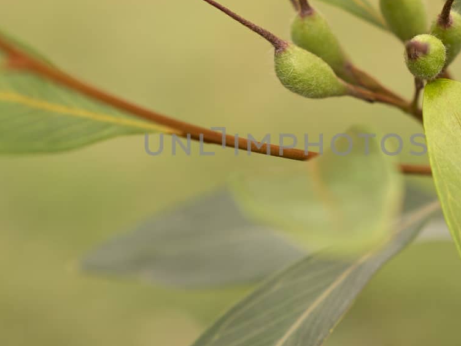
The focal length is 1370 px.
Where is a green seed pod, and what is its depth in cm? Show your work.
Position in the image: (306, 73)
Opposite edges: (274, 55), (347, 94)
Size in the image = sqrt((347 - 274)**2 + (94 - 55)**2) = 83 px
True size ~ 1.3 cm
Distance = focal length * true size / size in the image = 1370 * 1.3 / 83 = 21.5 cm
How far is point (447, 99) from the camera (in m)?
0.206
